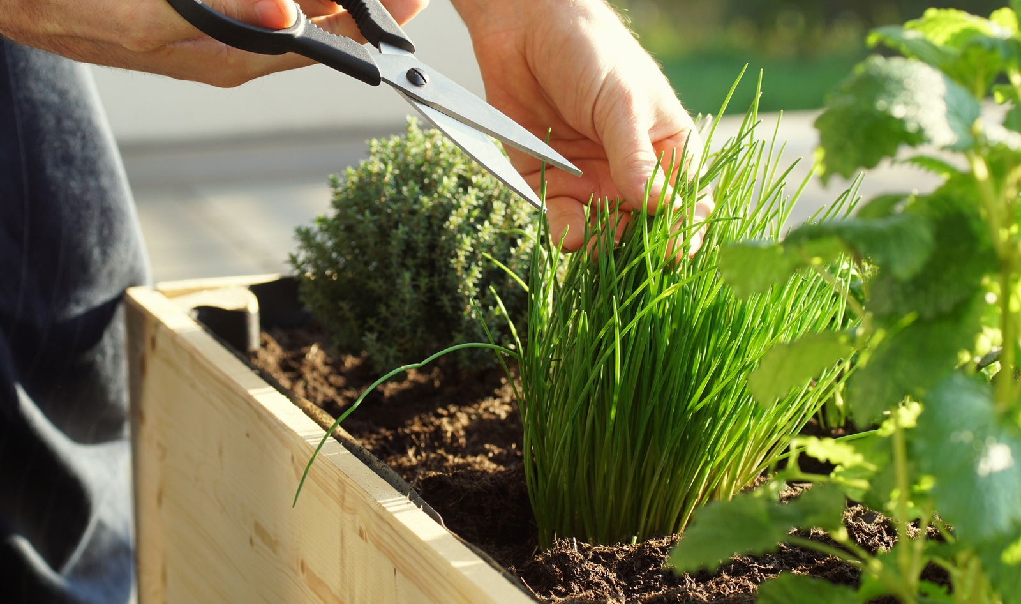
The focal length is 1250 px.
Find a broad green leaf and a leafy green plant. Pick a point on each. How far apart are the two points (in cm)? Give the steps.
Broad green leaf: pixel (752, 525), depth: about 52.6 cm
Leafy green plant: pixel (663, 355), depth: about 73.7 cm
Offset across the image: about 6.3 cm
Depth offset = 73.7 - 52.6 = 21.1 cm
Distance = sqrt(offset across the image^2 + depth offset^2) = sqrt(6.3^2 + 21.1^2) = 22.0 cm
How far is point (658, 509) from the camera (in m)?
0.776
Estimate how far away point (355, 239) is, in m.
1.081
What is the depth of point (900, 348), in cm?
50.9
